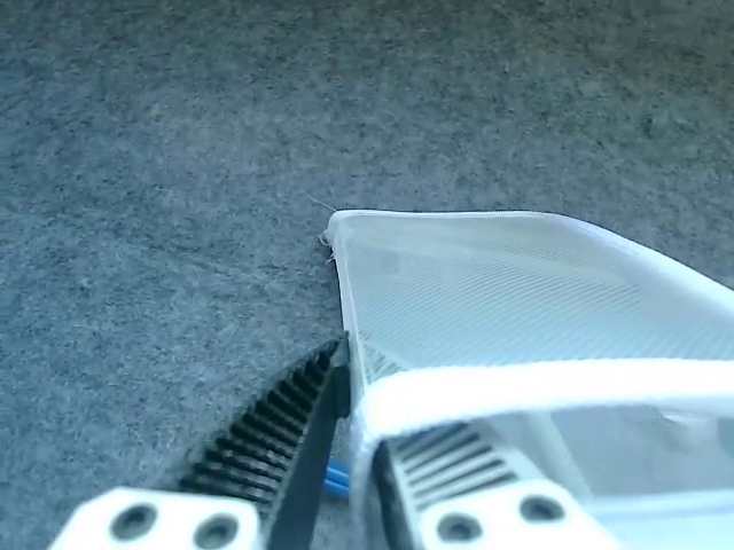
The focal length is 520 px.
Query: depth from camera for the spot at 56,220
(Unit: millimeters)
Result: approx. 296 millimetres
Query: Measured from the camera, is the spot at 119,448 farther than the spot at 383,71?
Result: no
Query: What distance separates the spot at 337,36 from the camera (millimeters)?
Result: approx. 360 millimetres
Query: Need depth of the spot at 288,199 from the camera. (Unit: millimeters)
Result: approx. 311 millimetres
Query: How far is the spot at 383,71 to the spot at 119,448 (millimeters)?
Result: approx. 276 millimetres
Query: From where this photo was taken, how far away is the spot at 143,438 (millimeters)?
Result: approx. 257 millimetres
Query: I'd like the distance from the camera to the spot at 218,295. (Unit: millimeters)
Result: approx. 286 millimetres
